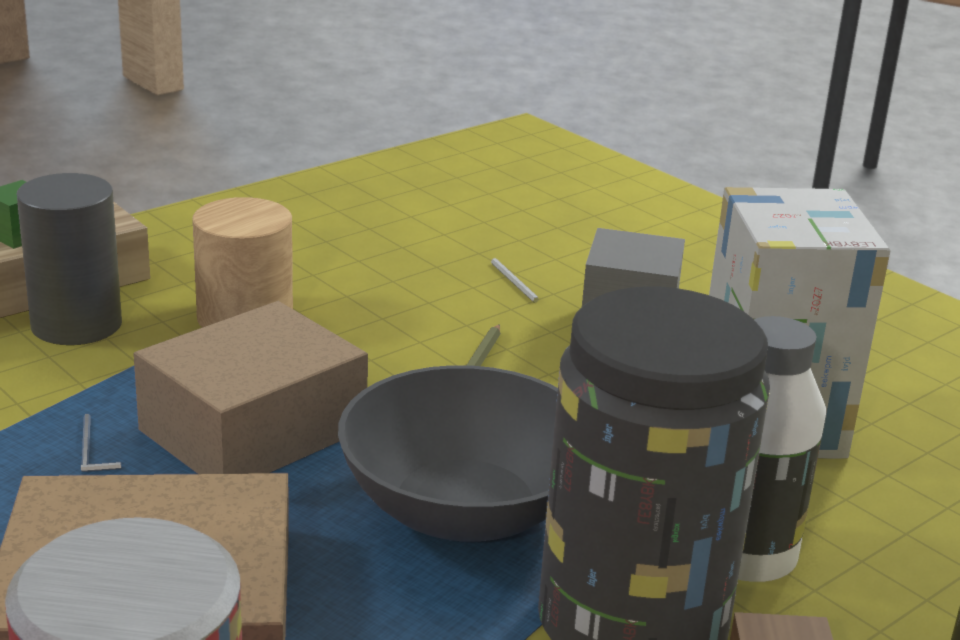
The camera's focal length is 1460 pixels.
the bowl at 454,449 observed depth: 73.5 centimetres.
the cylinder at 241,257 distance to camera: 81.5 centimetres.
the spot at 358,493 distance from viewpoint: 71.1 centimetres.
